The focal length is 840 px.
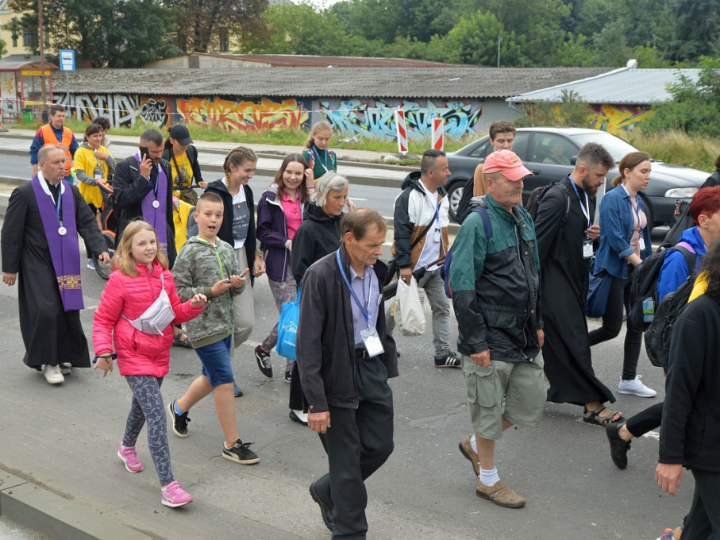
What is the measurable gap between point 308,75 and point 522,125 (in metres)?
21.0

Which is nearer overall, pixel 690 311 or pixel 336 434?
pixel 690 311

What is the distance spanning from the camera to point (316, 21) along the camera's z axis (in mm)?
74516

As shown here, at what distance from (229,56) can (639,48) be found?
2905 cm

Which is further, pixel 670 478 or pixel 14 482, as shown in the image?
pixel 14 482

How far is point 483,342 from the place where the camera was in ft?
14.7

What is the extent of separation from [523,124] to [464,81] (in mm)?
12323

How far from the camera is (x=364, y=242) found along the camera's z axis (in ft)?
12.7

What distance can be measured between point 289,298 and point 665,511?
322 centimetres

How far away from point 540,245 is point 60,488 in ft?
11.1

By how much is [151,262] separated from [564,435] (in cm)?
297

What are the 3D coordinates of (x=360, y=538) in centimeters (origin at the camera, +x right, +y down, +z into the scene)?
(0, 125, 390)

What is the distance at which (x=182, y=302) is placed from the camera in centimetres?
518

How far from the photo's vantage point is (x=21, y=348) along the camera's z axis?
7719mm

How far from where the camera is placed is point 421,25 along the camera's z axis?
7796cm

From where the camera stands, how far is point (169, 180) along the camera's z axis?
7.81 m

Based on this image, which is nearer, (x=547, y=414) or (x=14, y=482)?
(x=14, y=482)

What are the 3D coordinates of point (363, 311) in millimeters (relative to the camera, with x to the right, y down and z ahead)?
(19, 200, 4005)

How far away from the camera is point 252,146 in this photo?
30683 mm

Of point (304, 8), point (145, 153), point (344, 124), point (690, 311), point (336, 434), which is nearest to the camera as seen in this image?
point (690, 311)

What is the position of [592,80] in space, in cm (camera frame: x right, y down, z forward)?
(966, -786, 3486)

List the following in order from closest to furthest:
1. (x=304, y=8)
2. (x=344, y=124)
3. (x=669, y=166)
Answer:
(x=669, y=166) < (x=344, y=124) < (x=304, y=8)

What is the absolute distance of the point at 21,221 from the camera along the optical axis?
21.3ft
